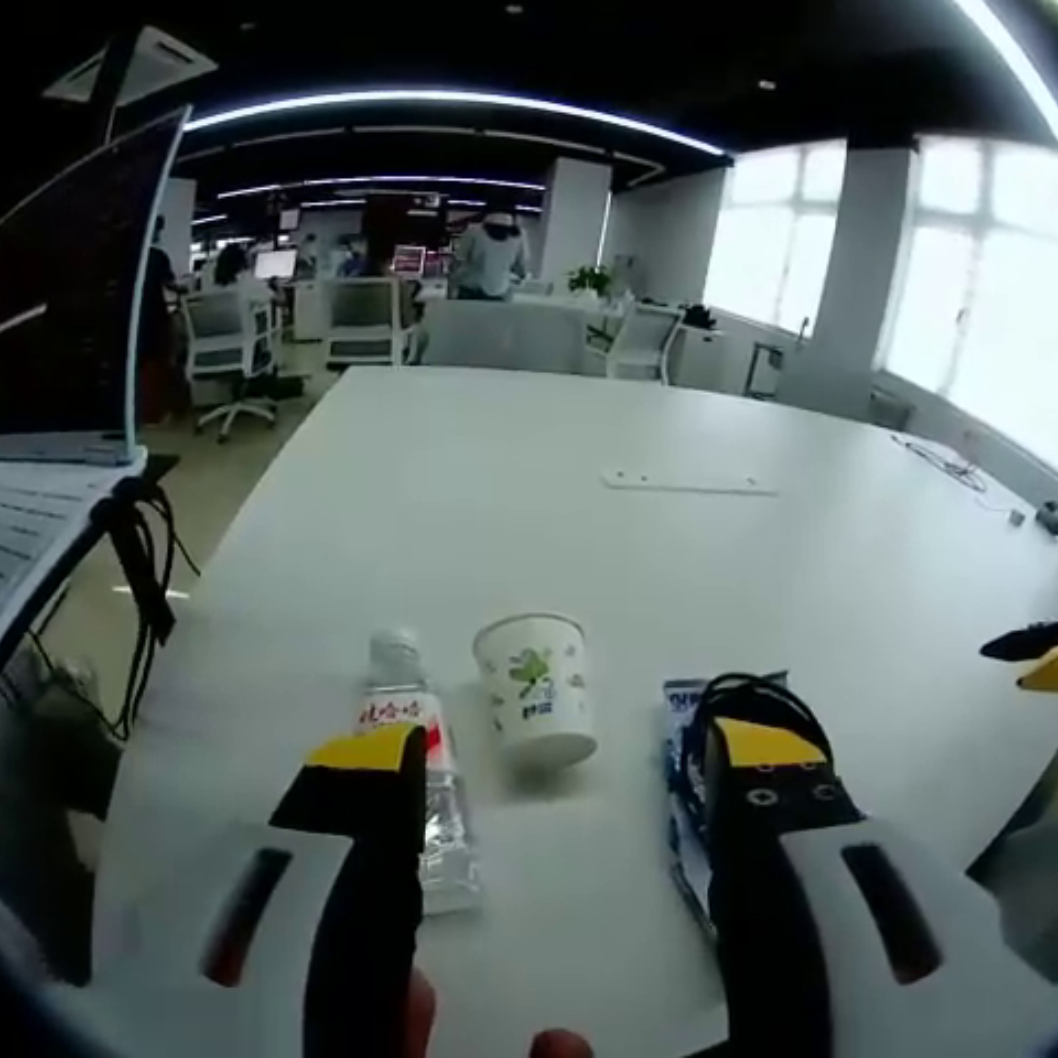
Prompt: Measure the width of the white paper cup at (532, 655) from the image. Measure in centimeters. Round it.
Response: about 5 centimeters

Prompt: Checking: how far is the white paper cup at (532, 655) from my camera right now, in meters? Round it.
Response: about 0.26 meters

